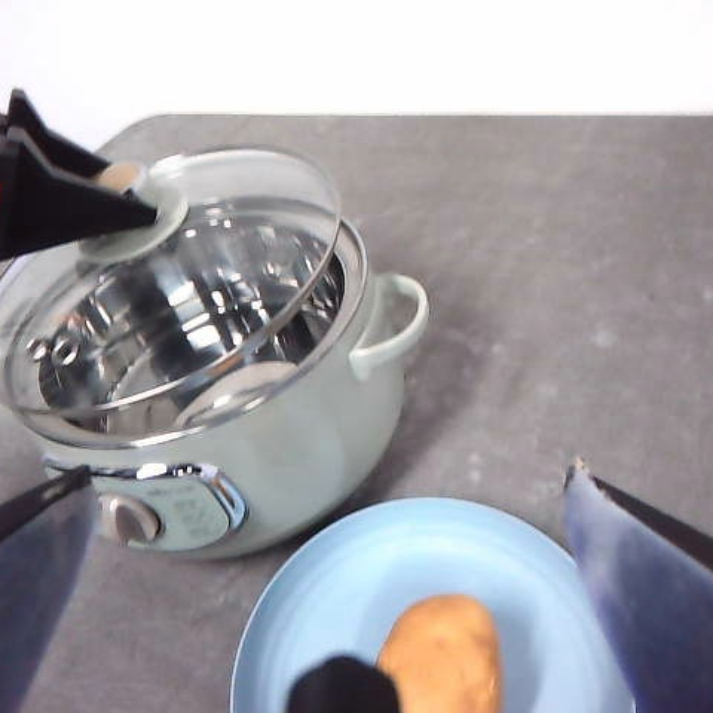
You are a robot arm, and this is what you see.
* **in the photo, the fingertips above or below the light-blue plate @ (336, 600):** above
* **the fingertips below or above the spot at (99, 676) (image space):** above
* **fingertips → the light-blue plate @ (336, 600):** 28.4 centimetres
